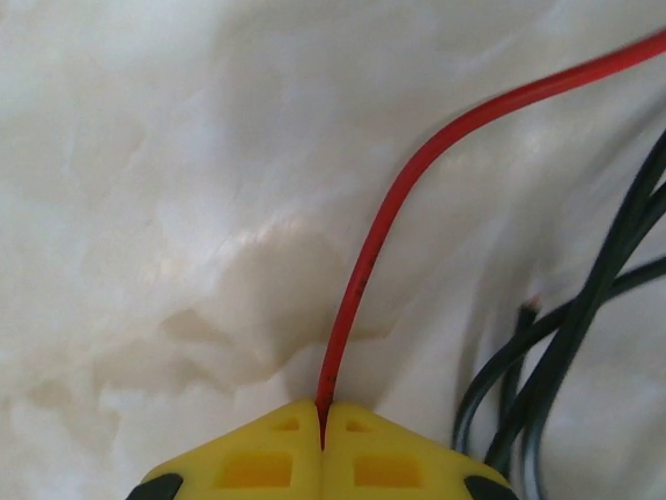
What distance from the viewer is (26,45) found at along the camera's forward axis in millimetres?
84

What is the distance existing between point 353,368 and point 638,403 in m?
0.06

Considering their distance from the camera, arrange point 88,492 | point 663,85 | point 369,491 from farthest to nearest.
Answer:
1. point 88,492
2. point 663,85
3. point 369,491

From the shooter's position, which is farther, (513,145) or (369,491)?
(513,145)

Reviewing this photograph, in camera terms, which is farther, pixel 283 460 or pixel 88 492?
pixel 88 492

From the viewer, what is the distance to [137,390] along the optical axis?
0.10m

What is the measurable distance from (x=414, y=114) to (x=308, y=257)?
0.108ft

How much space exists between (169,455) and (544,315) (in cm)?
8.4

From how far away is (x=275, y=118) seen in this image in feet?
0.28

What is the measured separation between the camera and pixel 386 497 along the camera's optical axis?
0.193 ft

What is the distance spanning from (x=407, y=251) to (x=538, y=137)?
0.101 ft

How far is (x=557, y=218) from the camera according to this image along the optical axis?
0.278 feet

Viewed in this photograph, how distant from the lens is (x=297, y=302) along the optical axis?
0.09 m

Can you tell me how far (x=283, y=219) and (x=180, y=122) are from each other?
0.087ft

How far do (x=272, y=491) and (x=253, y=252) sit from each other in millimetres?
44

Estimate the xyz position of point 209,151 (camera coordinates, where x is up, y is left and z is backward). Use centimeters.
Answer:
(1.9, 2.3, -8.6)

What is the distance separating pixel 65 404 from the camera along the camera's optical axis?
9.7 cm

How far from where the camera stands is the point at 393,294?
0.291 feet

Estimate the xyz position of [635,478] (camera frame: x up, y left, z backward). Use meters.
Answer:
(-0.047, -0.062, -0.093)

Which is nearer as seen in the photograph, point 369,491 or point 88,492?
point 369,491

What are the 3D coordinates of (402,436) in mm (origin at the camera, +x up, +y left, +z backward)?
(-31, -12, -75)

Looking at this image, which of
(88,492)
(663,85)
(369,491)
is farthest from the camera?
(88,492)

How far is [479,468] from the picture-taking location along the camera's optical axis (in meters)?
0.07
